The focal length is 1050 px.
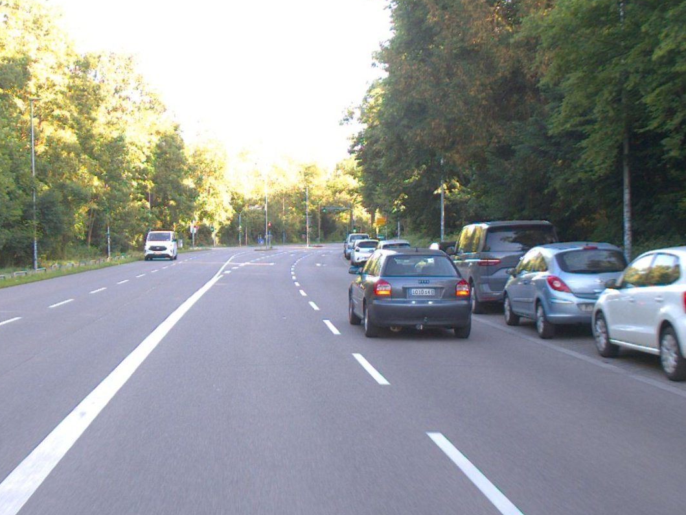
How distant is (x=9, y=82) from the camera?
5054cm

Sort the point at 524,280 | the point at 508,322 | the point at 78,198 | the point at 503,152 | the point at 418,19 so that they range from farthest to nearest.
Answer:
the point at 78,198, the point at 418,19, the point at 503,152, the point at 508,322, the point at 524,280

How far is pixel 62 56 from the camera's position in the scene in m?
58.6

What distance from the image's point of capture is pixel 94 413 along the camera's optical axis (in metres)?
9.18

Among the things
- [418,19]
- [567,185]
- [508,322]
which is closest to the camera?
[508,322]

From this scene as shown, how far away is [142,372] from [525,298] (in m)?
8.62

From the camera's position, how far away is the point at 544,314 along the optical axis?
56.9 feet

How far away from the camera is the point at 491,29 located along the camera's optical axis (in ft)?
116

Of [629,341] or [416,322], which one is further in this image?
[416,322]

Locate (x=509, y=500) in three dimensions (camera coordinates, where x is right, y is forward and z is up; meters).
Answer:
(1.02, 6.54, -1.42)

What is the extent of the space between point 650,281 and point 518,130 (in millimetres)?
17001

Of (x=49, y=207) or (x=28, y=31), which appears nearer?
(x=49, y=207)

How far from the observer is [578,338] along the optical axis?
17.1 m

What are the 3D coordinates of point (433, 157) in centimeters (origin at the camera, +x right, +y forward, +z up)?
(348, 4079, 369)

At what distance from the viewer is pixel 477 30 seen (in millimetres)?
34646

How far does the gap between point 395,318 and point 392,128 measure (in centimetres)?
2546

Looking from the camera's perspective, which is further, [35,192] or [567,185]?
[35,192]

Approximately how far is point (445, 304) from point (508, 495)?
9446 millimetres

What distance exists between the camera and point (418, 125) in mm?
40532

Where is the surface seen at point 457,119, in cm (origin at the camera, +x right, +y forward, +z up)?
(371, 3431, 427)

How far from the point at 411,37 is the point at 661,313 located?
2960 cm

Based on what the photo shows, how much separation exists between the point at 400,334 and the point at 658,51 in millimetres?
9190

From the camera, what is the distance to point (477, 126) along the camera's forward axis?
114 feet
